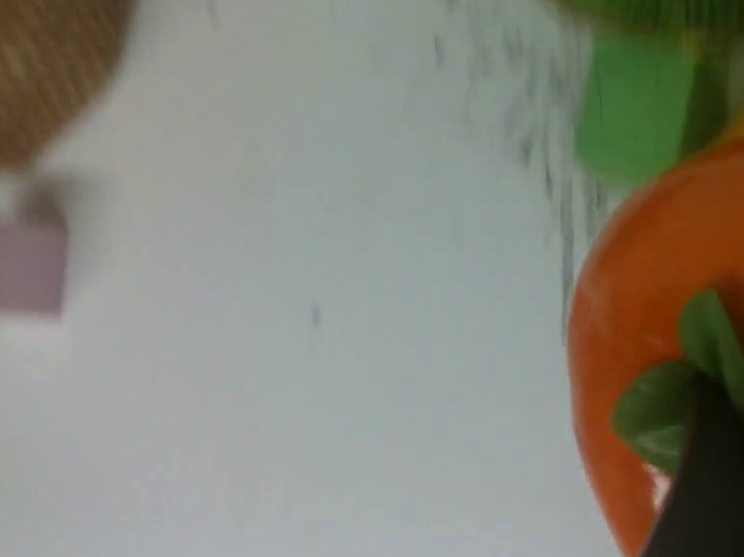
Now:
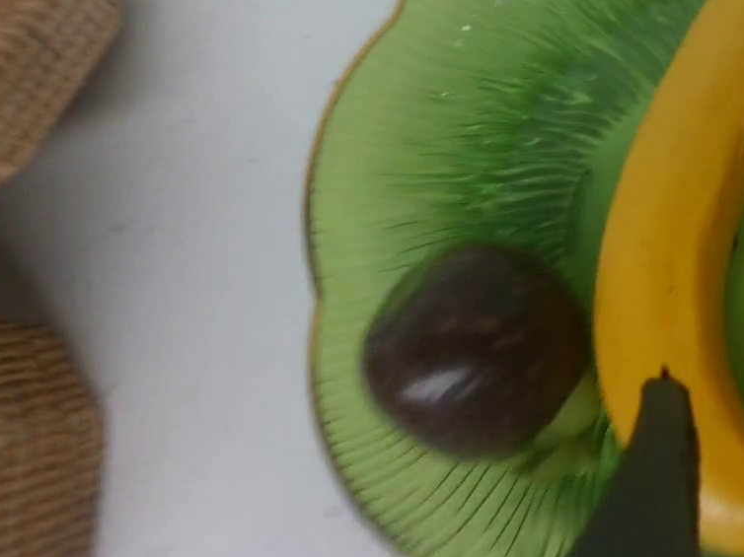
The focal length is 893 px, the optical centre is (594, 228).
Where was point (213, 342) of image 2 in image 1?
out of view
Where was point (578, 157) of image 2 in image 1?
out of view
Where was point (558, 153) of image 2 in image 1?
out of view
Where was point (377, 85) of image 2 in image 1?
out of view
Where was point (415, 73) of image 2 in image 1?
out of view
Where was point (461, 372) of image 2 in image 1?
out of view
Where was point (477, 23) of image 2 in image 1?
out of view
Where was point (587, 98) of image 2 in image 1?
out of view
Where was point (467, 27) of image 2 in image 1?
out of view
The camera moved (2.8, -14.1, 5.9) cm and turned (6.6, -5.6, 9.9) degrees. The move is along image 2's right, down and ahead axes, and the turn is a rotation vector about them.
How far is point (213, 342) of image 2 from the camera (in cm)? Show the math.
Same point in image 1: out of view, so can't triangulate
Depth by eye ≈ 36.3 cm
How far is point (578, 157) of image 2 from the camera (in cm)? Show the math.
Same point in image 1: out of view, so can't triangulate
Depth by eye ≈ 30.0 cm
